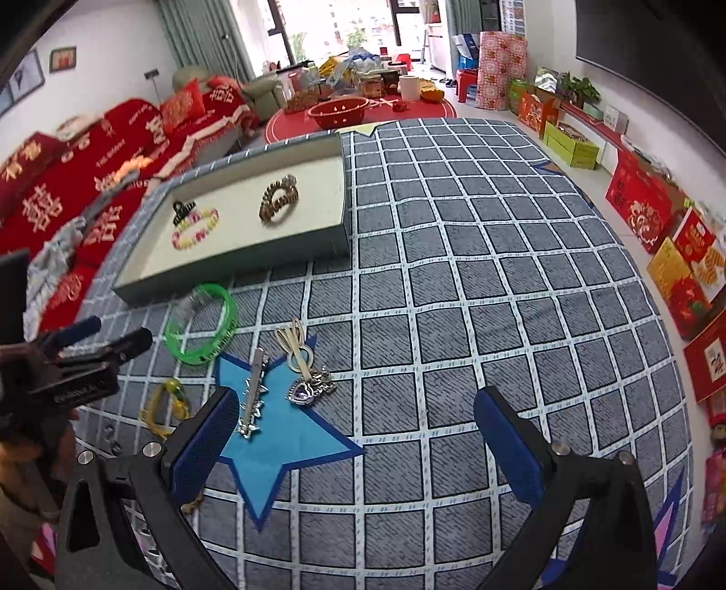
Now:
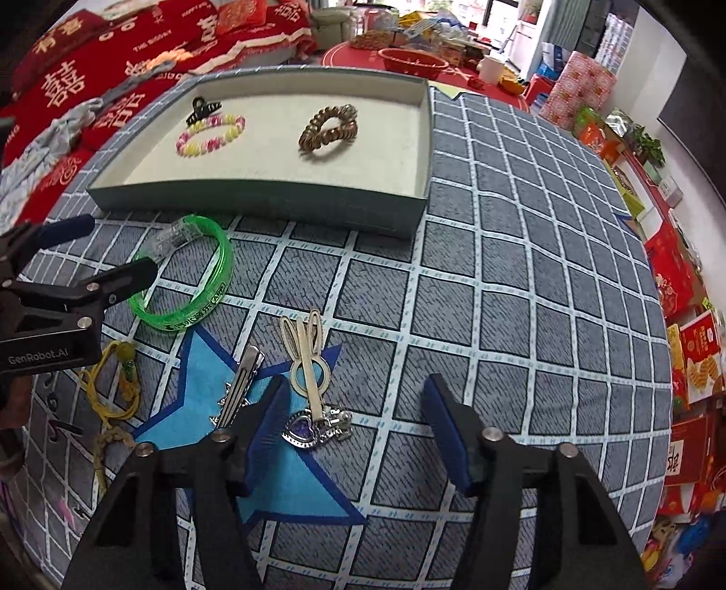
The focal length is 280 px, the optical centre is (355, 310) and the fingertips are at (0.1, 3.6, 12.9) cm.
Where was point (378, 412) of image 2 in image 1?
[350, 368]
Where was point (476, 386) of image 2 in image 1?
[419, 331]
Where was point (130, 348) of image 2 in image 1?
[177, 382]
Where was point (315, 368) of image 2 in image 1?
[302, 353]
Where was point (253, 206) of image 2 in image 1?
[240, 268]
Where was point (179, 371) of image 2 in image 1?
[215, 385]
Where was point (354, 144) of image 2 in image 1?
[298, 203]
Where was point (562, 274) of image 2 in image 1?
[479, 233]
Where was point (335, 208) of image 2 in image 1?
[293, 251]
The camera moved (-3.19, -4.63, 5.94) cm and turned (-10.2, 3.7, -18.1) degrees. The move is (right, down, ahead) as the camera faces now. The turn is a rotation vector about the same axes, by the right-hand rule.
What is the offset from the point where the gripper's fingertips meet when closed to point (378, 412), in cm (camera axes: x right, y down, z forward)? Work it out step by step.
Match in image 1: (350, 368)
Lens distortion: small
With the camera's turn undone = (350, 368) rotated by (10.2, -3.7, 18.1) degrees = (323, 311)
Parallax in y = 311 - 412 = -101 px
Pixels from centre = 311 - 310 = 1 px
Depth = (focal length × move down - pixels from centre × move ahead) / parallax = (280 × (-4.63) - 1 × 5.94) / (-101) = (-1296.4 - 5.94) / (-101) = -1302.34 / (-101) = 12.9 cm
Right of the camera ≈ 1.1 cm
Down from the camera ≈ 5.0 cm
Offset = (right, down, depth) - fingertips = (1.1, 5.0, 12.9) - (0.1, 3.6, 12.9) = (1.0, 1.4, 0.0) cm
Is that point where the fingertips would close? maybe
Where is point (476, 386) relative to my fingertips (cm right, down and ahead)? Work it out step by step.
Match in image 1: (419, 331)
Lens distortion: small
With the camera's turn undone = (419, 331) rotated by (10.2, -3.7, 18.1) degrees = (399, 298)
Parallax in y = 298 - 386 = -88 px
Pixels from centre = 298 - 310 = -12 px
Depth = (focal length × move down - pixels from centre × move ahead) / parallax = (280 × (-4.63) - (-12) × 5.94) / (-88) = (-1296.4 - (-71.28)) / (-88) = -1225.12 / (-88) = 13.9 cm
Right of the camera ≈ 6.7 cm
Down from the camera ≈ 4.2 cm
Offset = (right, down, depth) - fingertips = (6.7, 4.2, 13.9) - (0.1, 3.6, 12.9) = (6.6, 0.6, 1.0) cm
Is that point where the fingertips would close? no
